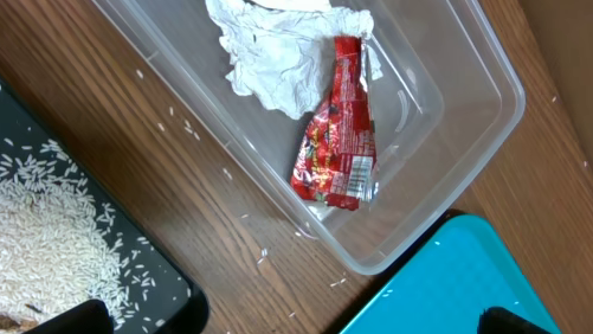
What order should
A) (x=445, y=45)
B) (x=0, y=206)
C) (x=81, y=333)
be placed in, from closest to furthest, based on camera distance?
(x=81, y=333) < (x=0, y=206) < (x=445, y=45)

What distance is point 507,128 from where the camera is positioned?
0.278 m

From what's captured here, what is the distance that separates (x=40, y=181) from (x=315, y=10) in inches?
9.17

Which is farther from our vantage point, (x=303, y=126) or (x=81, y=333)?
(x=303, y=126)

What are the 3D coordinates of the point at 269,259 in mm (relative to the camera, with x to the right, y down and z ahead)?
(-23, 80, 325)

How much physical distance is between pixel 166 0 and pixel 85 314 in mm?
258

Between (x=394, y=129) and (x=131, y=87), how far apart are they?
0.748ft

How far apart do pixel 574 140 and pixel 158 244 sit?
1.559 feet

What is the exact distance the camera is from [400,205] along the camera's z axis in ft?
0.956

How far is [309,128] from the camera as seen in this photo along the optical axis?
31.4 centimetres

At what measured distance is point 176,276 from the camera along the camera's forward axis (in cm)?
29.7

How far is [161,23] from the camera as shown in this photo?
0.283 meters

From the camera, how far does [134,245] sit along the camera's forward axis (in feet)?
0.934

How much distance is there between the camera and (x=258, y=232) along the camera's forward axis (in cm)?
32.2

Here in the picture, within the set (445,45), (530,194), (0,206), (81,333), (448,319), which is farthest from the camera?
(530,194)

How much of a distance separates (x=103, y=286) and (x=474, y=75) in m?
0.318

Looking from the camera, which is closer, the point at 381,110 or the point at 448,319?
the point at 381,110

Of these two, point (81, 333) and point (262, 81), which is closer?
point (81, 333)

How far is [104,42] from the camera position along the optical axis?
27.7 centimetres

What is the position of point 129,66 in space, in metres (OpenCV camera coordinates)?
(-0.122, -0.073, 0.283)

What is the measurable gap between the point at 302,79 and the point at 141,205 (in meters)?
0.158

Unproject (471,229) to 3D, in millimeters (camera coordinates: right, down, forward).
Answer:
(181, 64, 393)

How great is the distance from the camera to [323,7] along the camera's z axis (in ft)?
0.977
